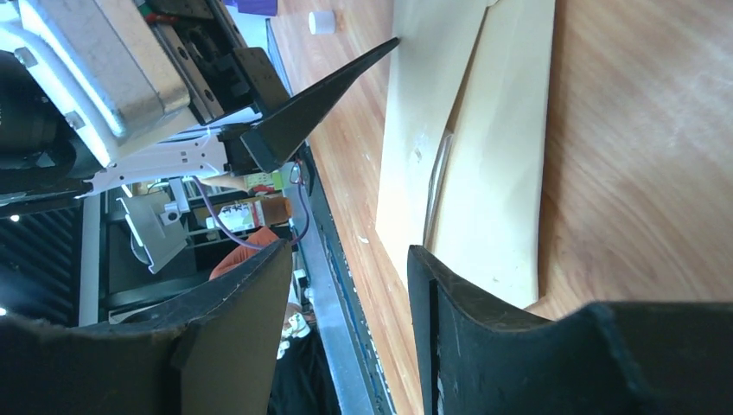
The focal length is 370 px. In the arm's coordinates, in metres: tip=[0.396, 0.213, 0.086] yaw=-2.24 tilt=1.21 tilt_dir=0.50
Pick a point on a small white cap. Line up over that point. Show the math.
Small white cap: at (321, 19)
Where the gripper would land: (495, 214)
Error right in the image ≈ -0.255 m
Error up in the image ≈ 0.075 m
Image right, in the arm's axes = (cos(yaw), sin(yaw)) = (cos(-2.24), sin(-2.24)) = (-0.620, -0.784)
Image up, in the arm's axes = (-sin(yaw), cos(yaw)) = (0.784, -0.620)
Move = error right · image right + error up · image up = -0.255 · (-0.620, -0.784) + 0.075 · (0.784, -0.620) = (0.217, 0.153) m
Target = tip + move = (0.396, 0.213) + (0.217, 0.153) = (0.613, 0.366) m
Distance to move = √(0.217² + 0.153²) = 0.266 m
Lined up before the move (within 0.02 m)? 0.266 ≥ 0.02, so no
